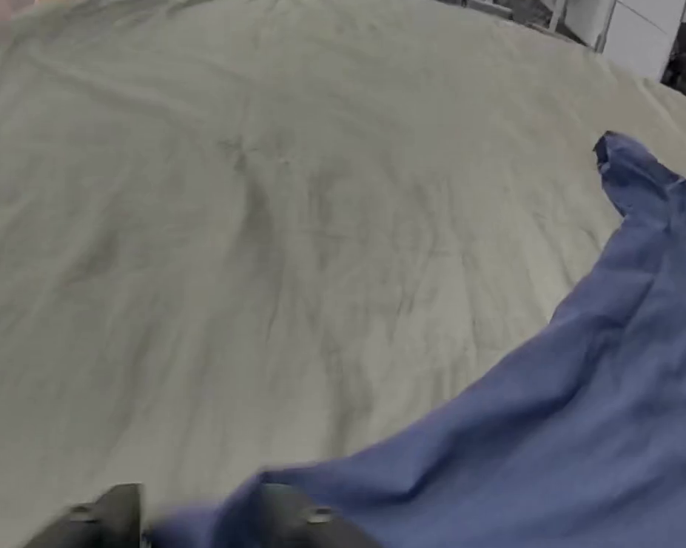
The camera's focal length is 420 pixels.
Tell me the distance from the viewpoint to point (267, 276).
247mm.
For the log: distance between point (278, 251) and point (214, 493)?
Just about 150mm.
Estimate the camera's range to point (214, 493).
162mm, roughly.
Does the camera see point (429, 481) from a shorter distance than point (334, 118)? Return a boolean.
True
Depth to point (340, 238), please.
279mm from the camera.
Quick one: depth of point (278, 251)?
About 262mm from the camera.
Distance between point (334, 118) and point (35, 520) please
Just about 386mm.
